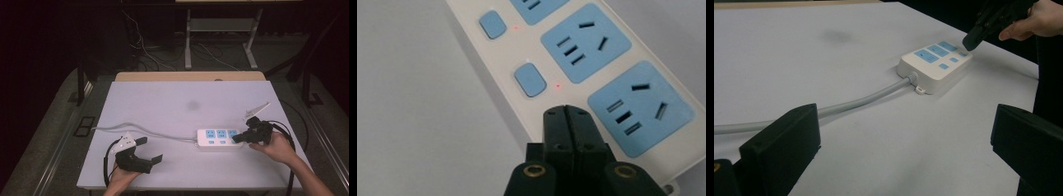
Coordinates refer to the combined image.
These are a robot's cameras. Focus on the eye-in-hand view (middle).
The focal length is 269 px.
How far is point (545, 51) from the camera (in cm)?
13.8
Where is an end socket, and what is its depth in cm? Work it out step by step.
Pixel: (638, 107)
Endpoints: (619, 76), (663, 139)
Apparent size = √((663 - 619)² + (139 - 76)²) = 77 px
Physical size ≈ 3.3 cm
Depth = focal length × physical size / apparent size = 269 × 3.3 / 77 = 11.5 cm
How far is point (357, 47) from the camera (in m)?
0.21
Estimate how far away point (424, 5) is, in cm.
20.8
